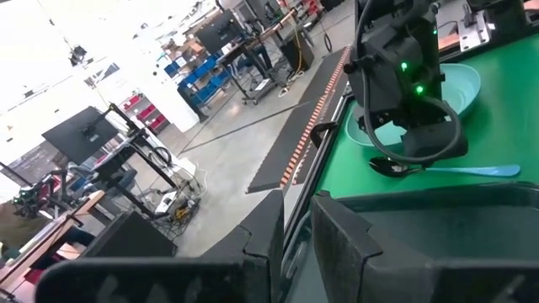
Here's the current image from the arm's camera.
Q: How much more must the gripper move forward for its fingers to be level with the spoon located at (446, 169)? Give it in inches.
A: 11.0 inches
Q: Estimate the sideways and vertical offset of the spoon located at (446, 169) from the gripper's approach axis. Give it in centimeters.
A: Right: 25.3 centimeters, then down: 10.6 centimeters
